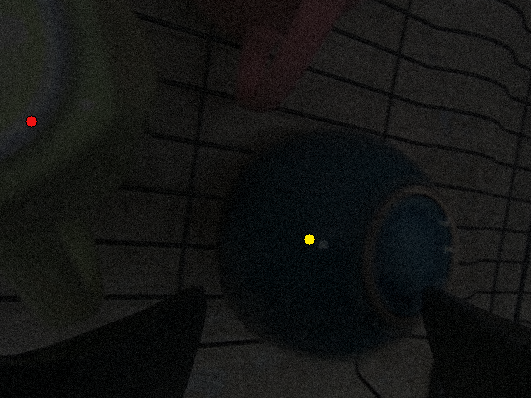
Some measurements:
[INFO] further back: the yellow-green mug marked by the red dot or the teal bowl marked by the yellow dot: teal bowl
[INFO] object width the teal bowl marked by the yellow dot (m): 0.098
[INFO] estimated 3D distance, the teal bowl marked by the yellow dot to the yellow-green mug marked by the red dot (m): 0.091
